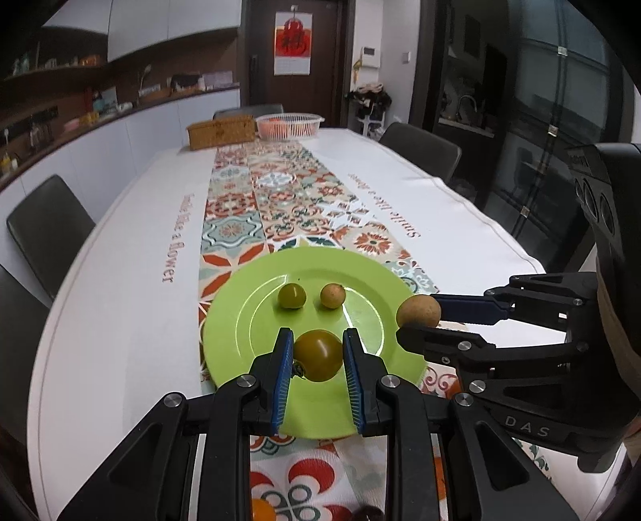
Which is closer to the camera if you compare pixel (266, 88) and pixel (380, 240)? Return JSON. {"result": "pixel (380, 240)"}
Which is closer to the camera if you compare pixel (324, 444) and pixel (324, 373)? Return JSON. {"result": "pixel (324, 373)"}
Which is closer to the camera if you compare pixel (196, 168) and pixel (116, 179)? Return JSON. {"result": "pixel (196, 168)"}
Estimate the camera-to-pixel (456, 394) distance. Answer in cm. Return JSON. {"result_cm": 6.6}
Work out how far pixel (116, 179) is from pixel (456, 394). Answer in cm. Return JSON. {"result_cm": 175.3}
